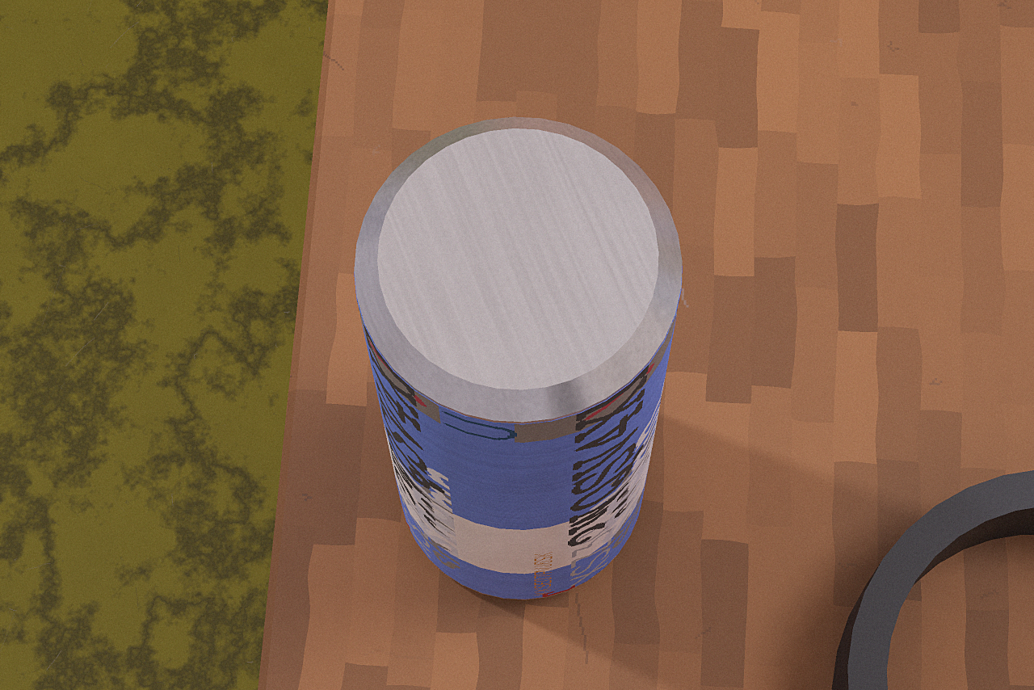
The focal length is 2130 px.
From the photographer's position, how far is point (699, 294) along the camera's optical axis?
0.481m

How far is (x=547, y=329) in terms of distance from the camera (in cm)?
33.5

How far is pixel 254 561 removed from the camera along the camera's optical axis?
1198 millimetres

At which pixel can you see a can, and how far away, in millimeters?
(519,347), 334 millimeters

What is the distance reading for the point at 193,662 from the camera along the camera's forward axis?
1.179m

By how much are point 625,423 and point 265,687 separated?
13.2cm

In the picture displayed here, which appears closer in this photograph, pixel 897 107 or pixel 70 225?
pixel 897 107

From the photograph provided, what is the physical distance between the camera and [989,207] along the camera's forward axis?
0.487 m

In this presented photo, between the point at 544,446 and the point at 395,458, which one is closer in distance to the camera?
the point at 544,446

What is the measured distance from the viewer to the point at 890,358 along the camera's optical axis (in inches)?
18.71

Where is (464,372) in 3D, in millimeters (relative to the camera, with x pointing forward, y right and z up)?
(333, -8, -4)

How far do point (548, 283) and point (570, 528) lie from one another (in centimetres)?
7.9

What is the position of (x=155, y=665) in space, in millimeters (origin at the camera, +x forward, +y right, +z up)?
(1179, -200, -178)

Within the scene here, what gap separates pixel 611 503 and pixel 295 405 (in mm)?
97

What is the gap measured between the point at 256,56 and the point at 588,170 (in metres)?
0.987

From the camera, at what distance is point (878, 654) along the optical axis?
0.429m

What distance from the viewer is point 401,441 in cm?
38.1
